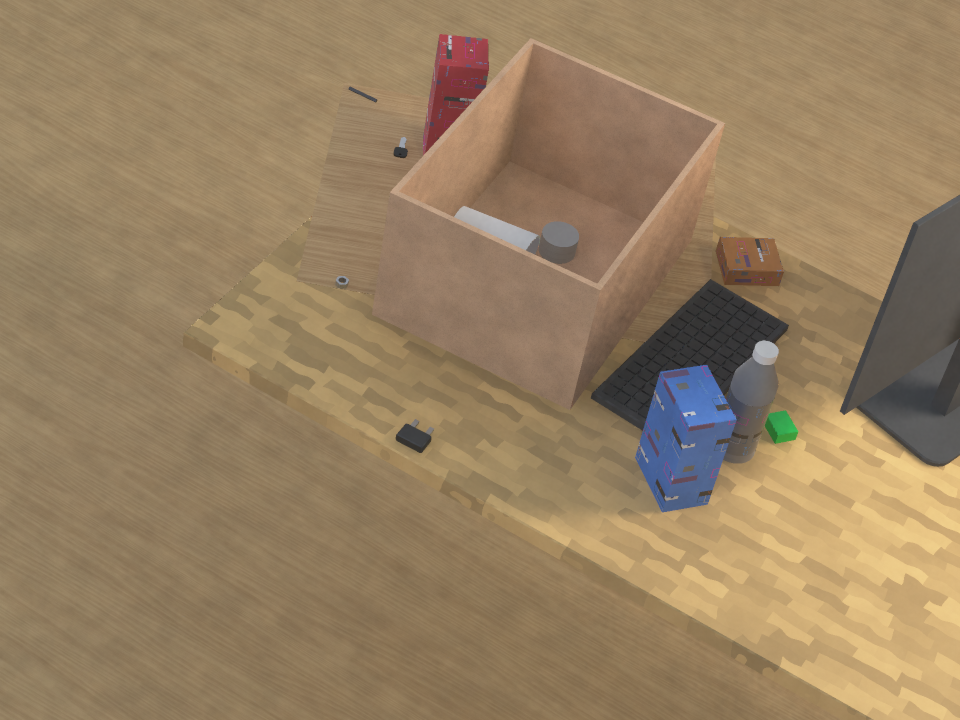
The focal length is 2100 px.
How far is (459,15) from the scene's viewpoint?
4432 millimetres

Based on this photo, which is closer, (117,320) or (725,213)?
(117,320)

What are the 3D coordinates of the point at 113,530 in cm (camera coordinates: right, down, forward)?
(-58.5, 27.2, 335.8)

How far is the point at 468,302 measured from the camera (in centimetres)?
271.9

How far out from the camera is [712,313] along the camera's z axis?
2.893 metres

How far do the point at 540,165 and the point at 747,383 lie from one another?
57.8cm

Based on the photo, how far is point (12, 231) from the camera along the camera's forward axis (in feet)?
12.451

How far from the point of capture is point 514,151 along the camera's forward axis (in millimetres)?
3061

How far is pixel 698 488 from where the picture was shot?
2637 mm

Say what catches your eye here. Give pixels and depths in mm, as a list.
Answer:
- cylinder (558, 242): 2922 mm
- bottle (751, 401): 2644 mm

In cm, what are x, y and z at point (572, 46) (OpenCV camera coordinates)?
(19.4, -65.7, 441.2)

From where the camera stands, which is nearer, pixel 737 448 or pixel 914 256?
pixel 914 256

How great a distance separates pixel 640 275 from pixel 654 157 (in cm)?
23.5

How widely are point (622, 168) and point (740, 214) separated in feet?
3.843

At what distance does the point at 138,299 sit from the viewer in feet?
12.210

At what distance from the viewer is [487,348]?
2.754 m

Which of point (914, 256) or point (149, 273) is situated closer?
point (914, 256)

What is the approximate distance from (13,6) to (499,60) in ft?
3.250
